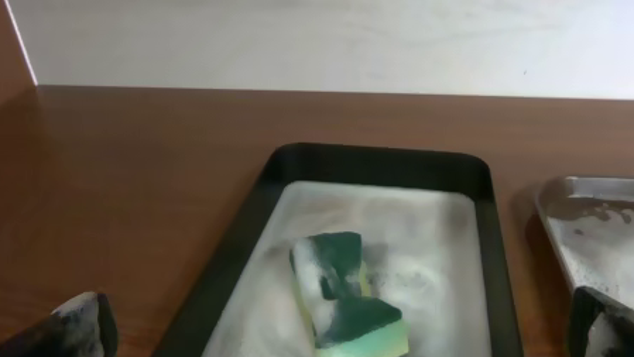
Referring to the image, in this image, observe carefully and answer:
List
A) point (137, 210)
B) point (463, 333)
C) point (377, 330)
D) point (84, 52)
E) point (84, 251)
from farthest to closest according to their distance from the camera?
point (84, 52), point (137, 210), point (84, 251), point (463, 333), point (377, 330)

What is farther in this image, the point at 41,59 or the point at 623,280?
the point at 41,59

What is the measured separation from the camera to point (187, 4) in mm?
592

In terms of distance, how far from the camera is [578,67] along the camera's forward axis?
1.799 feet

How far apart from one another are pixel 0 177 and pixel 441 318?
0.461 m

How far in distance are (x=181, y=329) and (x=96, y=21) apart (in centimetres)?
52.0

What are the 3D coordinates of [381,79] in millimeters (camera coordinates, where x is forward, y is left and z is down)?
(601, -87, -132)

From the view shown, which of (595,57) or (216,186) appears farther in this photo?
(595,57)

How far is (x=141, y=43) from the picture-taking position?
0.636 metres

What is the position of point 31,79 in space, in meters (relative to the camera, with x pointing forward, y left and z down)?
(0.700, 0.427, -0.149)

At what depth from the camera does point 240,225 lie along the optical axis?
355mm

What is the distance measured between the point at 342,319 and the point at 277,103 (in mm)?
391

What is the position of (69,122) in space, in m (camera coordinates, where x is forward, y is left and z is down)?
(0.595, 0.313, -0.072)

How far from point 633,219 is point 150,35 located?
0.601 meters

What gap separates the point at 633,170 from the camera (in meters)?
0.430

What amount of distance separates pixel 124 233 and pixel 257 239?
0.119 meters

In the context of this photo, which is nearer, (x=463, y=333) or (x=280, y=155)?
(x=463, y=333)

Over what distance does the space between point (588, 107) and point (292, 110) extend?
1.219ft

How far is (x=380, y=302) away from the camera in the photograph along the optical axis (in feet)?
0.907

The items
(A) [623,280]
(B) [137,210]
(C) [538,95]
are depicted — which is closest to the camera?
(A) [623,280]

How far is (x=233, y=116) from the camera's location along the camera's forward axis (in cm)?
58.5

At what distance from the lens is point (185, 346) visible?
0.896 ft

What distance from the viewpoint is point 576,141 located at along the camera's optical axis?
480mm
